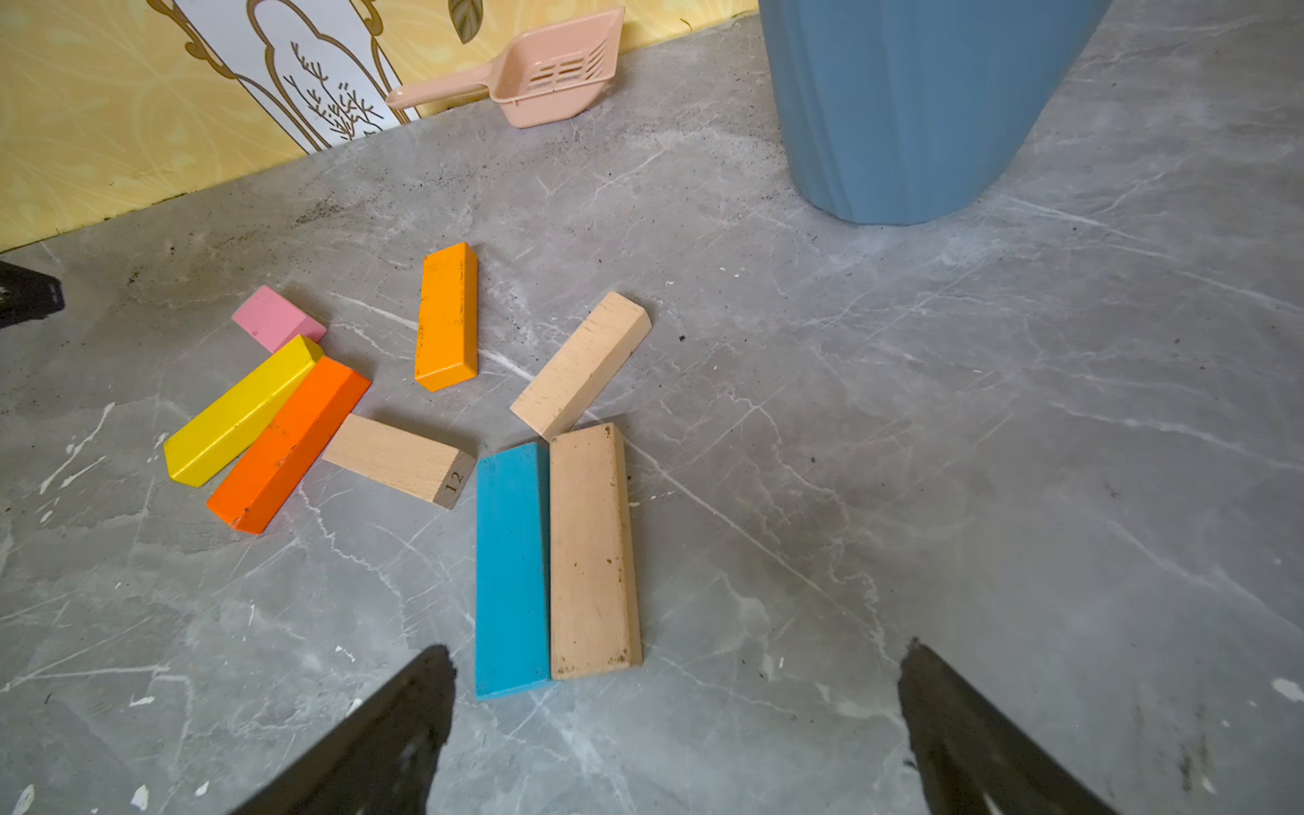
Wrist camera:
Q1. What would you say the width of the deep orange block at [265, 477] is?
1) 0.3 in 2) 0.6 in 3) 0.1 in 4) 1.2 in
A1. 4

